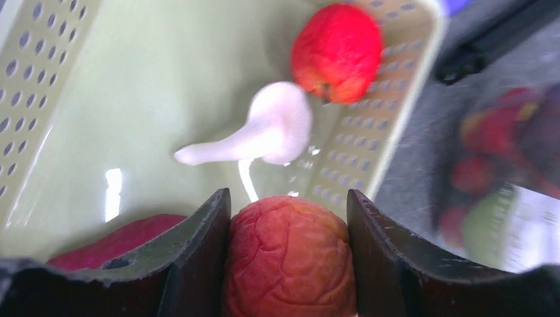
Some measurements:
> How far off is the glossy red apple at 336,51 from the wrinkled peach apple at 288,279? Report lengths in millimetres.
About 160 millimetres.
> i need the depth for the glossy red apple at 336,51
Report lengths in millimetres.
It's roughly 216 millimetres from the lens.
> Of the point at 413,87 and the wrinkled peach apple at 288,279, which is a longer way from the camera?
The point at 413,87, by depth.
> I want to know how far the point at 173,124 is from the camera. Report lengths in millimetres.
It's about 252 millimetres away.
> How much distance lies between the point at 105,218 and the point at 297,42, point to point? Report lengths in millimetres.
Straight line: 184 millimetres.
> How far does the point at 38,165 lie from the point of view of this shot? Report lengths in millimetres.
Its depth is about 231 millimetres.
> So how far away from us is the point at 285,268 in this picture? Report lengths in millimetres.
102 millimetres.
